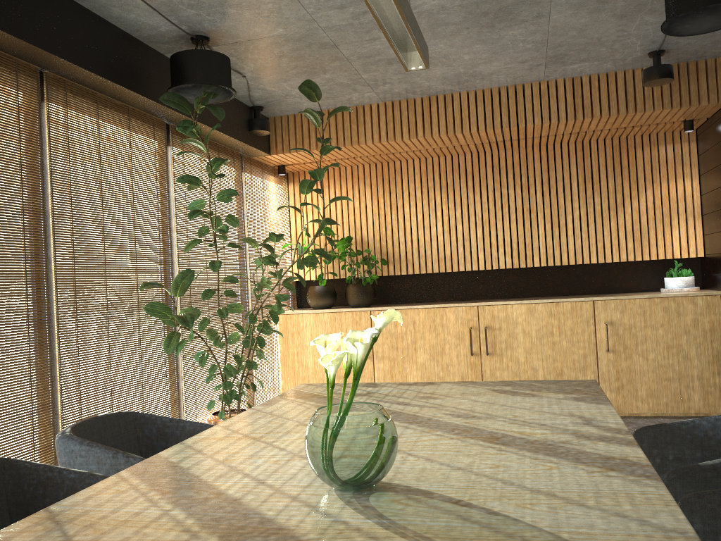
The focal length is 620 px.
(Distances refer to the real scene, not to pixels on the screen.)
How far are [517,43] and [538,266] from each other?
3.11m

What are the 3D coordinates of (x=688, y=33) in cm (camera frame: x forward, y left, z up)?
(401, -210, 152)

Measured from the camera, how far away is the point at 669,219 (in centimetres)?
703

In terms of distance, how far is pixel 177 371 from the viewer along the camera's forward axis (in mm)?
5397

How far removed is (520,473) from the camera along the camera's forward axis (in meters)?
1.98

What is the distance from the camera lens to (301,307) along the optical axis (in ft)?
27.5

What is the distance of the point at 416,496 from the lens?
71.8 inches

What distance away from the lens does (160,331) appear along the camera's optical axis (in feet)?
17.0

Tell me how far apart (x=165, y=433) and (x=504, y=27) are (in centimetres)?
384

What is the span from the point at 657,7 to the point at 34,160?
4.53 m

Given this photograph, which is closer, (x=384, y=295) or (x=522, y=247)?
(x=522, y=247)

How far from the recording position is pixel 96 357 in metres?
4.41

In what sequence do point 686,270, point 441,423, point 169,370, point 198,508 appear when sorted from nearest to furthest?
point 198,508 → point 441,423 → point 169,370 → point 686,270

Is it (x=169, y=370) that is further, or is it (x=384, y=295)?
(x=384, y=295)

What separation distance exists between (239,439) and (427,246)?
5.36 meters

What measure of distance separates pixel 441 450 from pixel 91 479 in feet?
4.67

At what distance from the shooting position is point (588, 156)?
7.26 meters

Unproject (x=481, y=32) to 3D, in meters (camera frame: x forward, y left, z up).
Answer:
(4.95, -0.96, 1.89)

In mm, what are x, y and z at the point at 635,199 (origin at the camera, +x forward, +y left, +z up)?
(7122, -3136, 807)

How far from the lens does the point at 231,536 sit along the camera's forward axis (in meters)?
1.61

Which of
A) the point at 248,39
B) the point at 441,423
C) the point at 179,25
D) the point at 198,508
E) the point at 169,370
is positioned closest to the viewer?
the point at 198,508

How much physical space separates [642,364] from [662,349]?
0.25 meters

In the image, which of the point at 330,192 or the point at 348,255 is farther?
the point at 330,192
